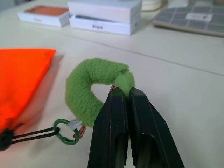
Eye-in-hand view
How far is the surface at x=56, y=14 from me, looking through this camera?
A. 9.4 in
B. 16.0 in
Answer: B.
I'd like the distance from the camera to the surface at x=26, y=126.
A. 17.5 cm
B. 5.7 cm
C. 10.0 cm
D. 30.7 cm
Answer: A.
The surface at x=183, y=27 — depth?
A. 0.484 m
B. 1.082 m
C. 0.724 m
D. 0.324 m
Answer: D.
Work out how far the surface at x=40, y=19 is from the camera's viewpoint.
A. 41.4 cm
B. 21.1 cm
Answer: A.
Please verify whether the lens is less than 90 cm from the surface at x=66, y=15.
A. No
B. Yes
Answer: B.
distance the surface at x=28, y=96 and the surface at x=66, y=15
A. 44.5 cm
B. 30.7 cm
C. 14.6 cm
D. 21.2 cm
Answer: B.
